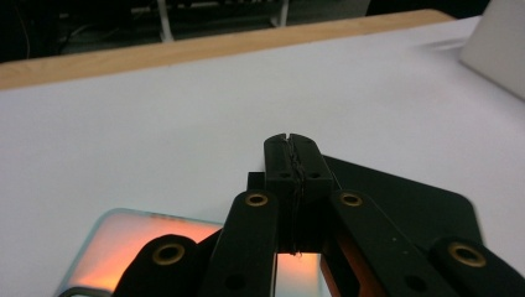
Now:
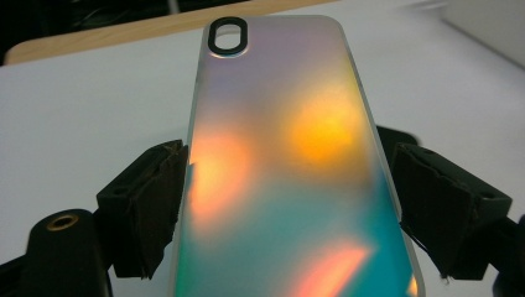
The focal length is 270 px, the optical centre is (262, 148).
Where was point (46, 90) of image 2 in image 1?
[27, 126]
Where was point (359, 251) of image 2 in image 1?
out of view
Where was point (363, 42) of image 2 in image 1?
[384, 82]
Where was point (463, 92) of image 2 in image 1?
[498, 142]
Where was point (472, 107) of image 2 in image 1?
[511, 160]
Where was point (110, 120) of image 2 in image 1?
[106, 168]
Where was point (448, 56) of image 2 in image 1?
[473, 101]
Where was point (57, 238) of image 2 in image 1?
on the gripper
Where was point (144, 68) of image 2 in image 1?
[147, 103]
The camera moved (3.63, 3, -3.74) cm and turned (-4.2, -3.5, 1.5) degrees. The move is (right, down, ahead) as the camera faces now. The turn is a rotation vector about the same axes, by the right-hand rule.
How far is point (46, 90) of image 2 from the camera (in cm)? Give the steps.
In image 1: (27, 126)
Lens distortion: small
With the camera's turn undone = (27, 126) rotated by (4.2, 3.5, -1.5) degrees = (52, 113)
Disparity in y = 113 - 90 = 23 px
Pixels from centre = 113 - 148 = -35 px
Depth = (focal length * move down - pixels from centre * move ahead) / disparity = (270 * 3 - (-35) * (-3.74)) / 23 = (810 - 130.9) / 23 = 679.1 / 23 = 29.5 cm
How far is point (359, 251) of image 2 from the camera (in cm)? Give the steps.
In image 1: out of view, so can't triangulate
Estimated depth ~ 7.6 cm
